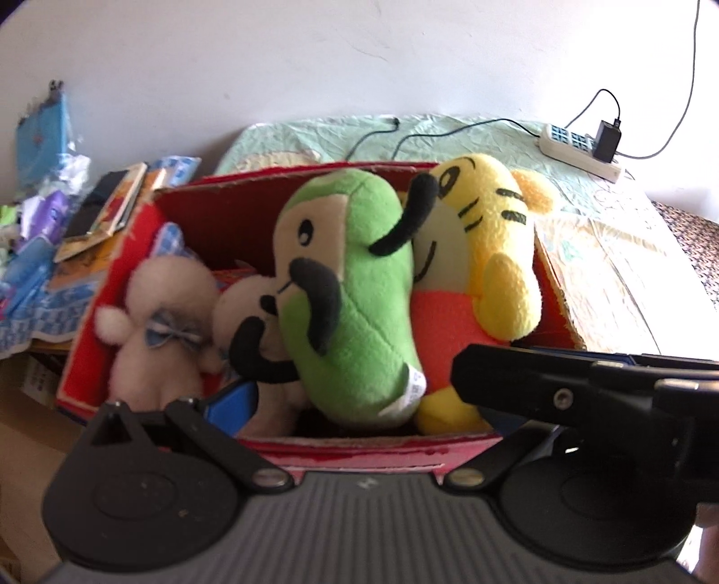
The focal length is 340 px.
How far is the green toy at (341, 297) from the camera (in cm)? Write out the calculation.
Physical size ≈ 5.9 cm
Opposite edges: (276, 293), (409, 302)
Size in the image = √((409 − 276)² + (302 − 293)²) = 133 px
Distance = focal length × physical size ÷ size in the image = 340 × 5.9 ÷ 133 = 15.1 cm
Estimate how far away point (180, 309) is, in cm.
18.8
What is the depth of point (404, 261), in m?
0.150
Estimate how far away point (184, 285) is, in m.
0.193
